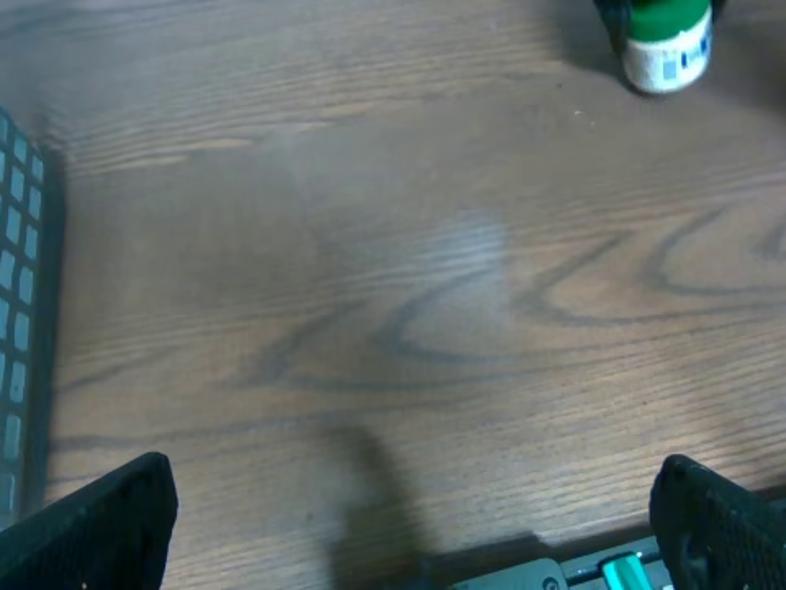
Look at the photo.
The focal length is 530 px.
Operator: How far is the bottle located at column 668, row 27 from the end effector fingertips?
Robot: 440 millimeters
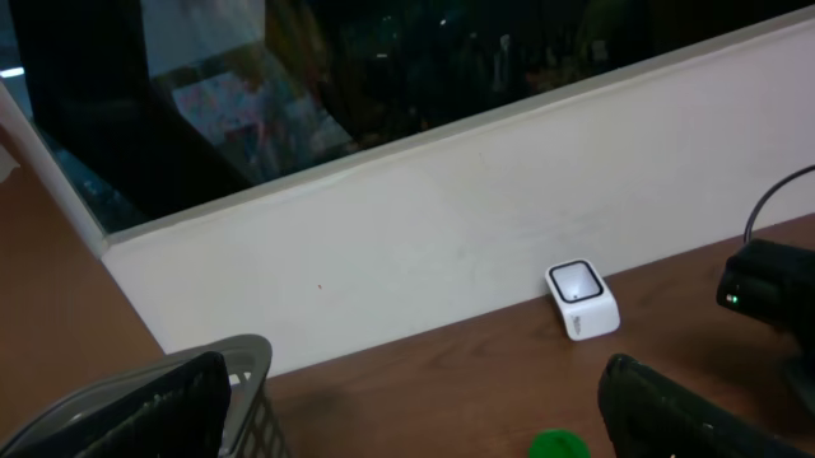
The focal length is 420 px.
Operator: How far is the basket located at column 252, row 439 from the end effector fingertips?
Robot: 370 millimeters
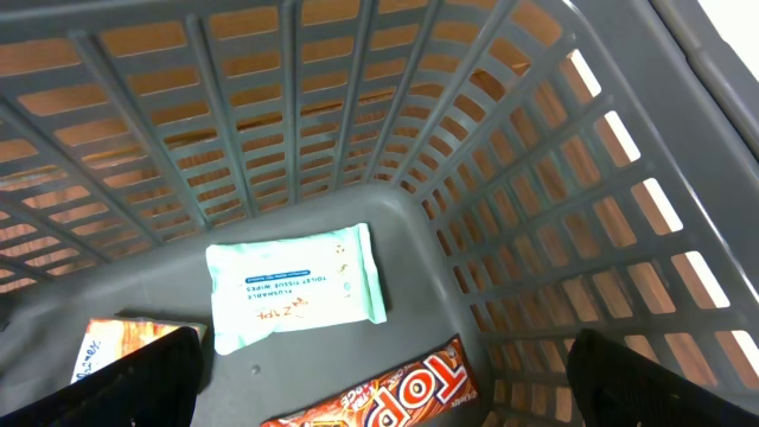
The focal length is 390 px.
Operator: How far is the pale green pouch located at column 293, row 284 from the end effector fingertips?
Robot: 215 millimeters
